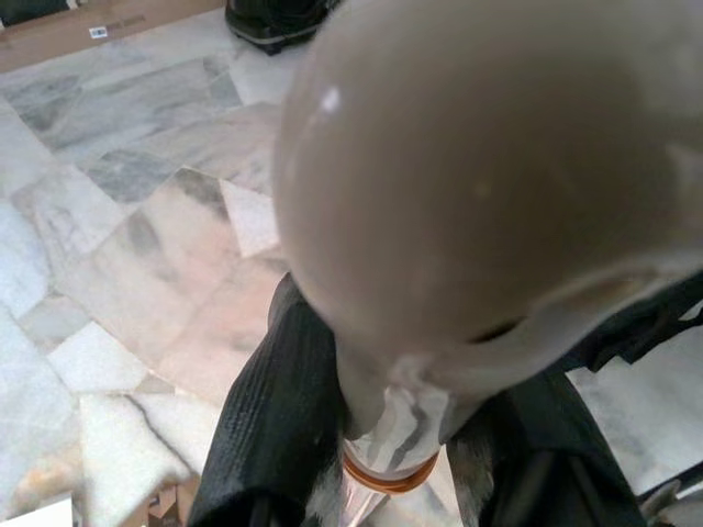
Who's closer to the camera, point column 28, row 246 or point column 154, row 415?
Point column 154, row 415.

the camera and point column 29, row 425 less than 55 inches apart?
Yes.

is point column 218, row 358 nearer to camera compared to point column 93, row 184
Yes.

